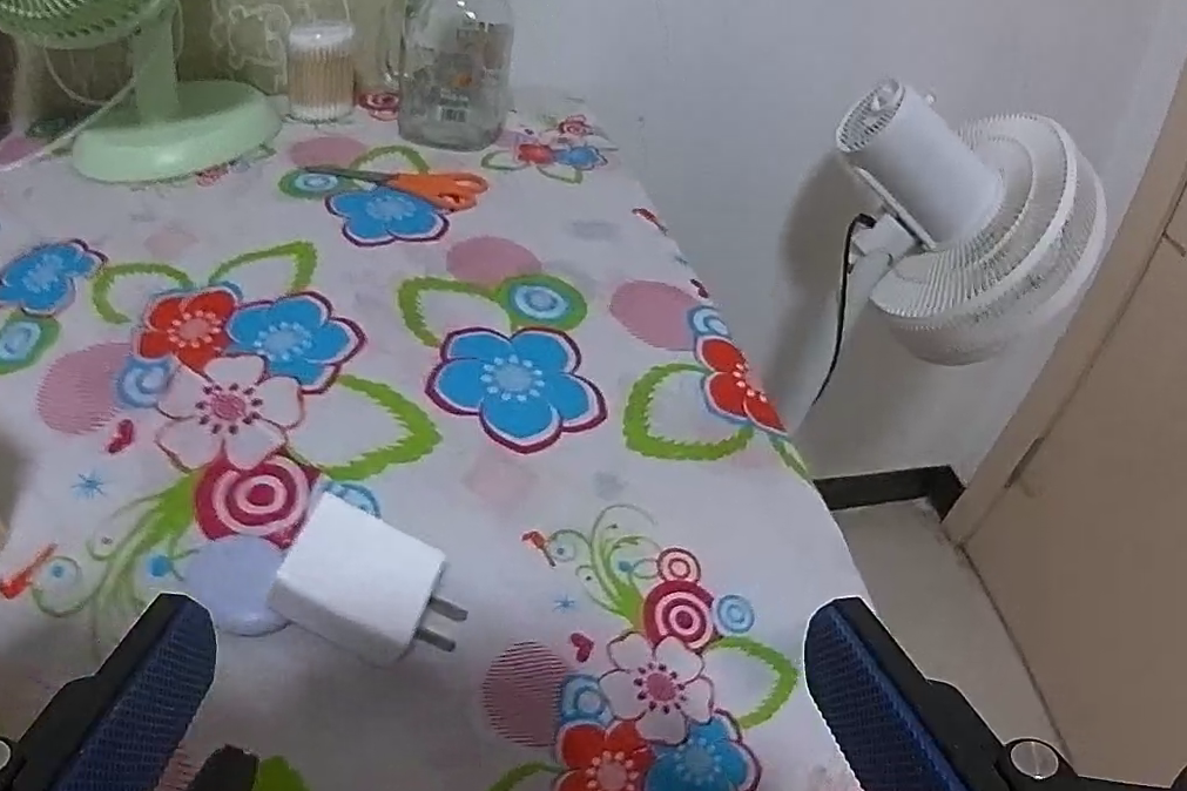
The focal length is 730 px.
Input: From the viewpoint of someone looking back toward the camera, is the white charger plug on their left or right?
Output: Right.
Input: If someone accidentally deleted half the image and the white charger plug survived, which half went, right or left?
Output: Right.
